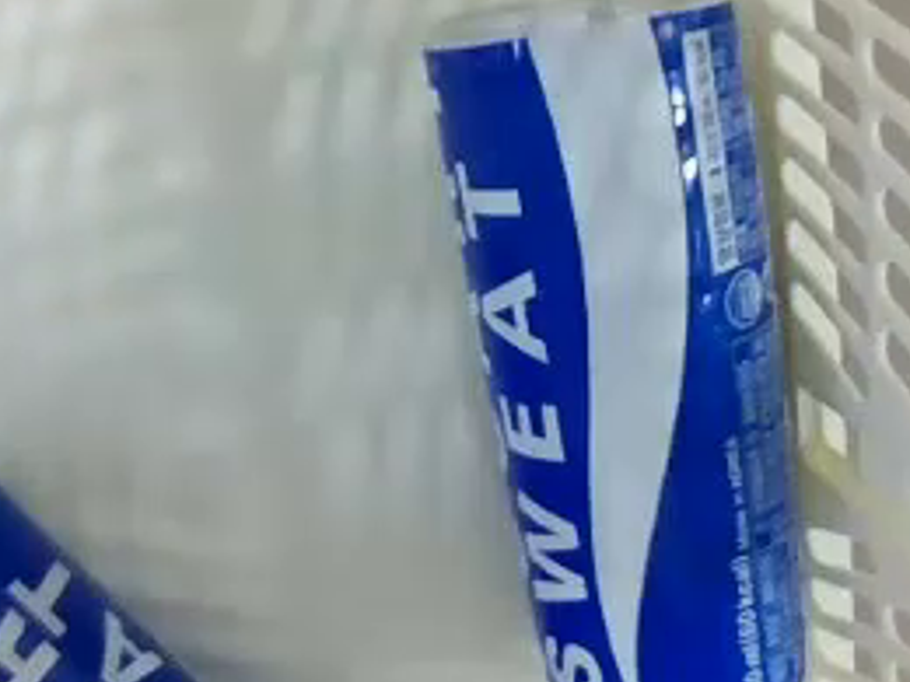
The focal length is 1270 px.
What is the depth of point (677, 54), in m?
0.185
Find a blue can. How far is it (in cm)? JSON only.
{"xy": [596, 145], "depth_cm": 18.9}
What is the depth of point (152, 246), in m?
0.233
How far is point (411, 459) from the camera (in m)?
0.251
